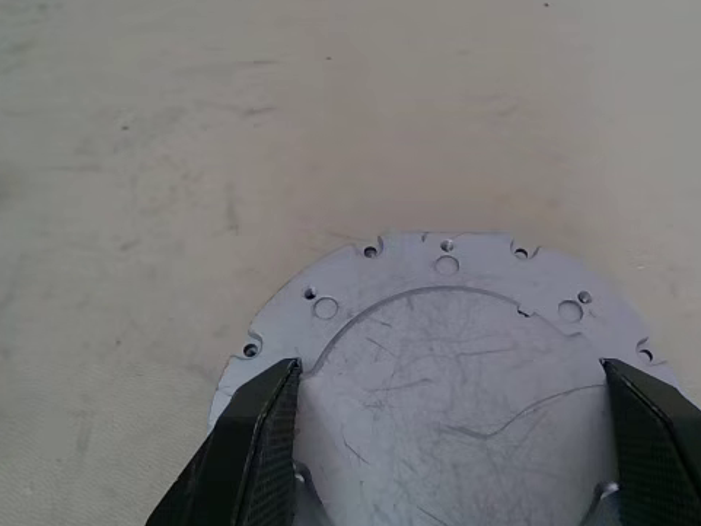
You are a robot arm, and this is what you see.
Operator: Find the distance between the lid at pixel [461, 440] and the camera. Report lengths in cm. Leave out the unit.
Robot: 9.4
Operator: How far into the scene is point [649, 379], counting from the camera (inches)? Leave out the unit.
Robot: 3.6
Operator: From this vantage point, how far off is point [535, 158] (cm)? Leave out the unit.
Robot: 17.5
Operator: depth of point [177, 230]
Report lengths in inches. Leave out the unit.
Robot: 6.5
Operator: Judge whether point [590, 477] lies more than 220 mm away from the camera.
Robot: No
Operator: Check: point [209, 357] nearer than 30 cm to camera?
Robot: Yes
